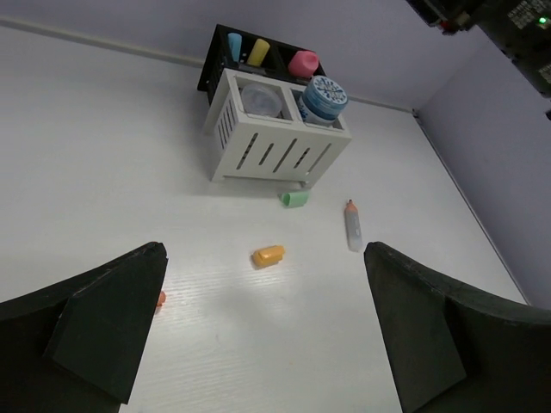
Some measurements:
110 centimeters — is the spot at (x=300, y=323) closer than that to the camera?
Yep.
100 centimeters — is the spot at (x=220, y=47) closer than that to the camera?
Yep.
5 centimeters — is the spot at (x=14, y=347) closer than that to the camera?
Nope.
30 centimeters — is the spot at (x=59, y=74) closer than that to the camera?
Nope.
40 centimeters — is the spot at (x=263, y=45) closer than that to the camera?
Nope.
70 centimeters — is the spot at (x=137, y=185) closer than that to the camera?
Yep.
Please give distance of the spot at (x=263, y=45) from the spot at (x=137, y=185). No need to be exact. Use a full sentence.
Measured point to point, the spot at (x=263, y=45) and the spot at (x=137, y=185) are 30 centimeters apart.
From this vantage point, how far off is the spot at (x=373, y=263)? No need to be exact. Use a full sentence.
Along the camera's viewing axis, the spot at (x=373, y=263) is 14 centimeters out.
